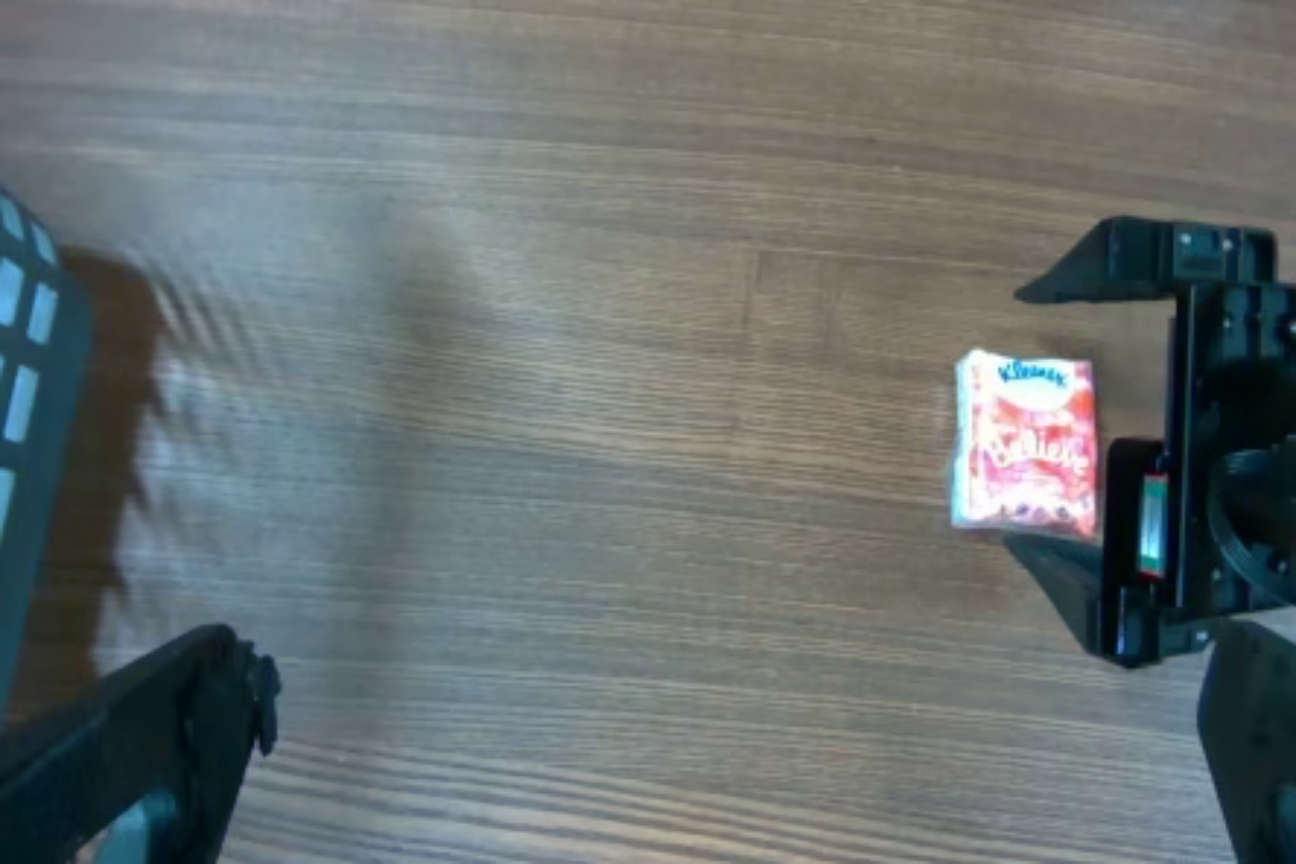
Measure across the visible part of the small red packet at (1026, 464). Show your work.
Real span ≈ 6.7 cm
Edges: (1023, 529), (1032, 360)
Span in pixels = √((1032 − 1023)² + (529 − 360)²) = 169 px
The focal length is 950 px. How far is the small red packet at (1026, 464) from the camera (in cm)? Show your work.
Distance from the camera = focal length × real span ÷ span in pixels = 950 × 6.7 ÷ 169 = 37.7 cm
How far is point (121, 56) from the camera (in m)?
0.43
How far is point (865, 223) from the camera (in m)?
0.43
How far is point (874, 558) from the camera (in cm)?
38.6
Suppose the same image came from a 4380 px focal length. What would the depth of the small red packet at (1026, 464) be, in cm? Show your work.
Distance from the camera = focal length × real span ÷ span in pixels = 4380 × 6.7 ÷ 169 = 173.6 cm
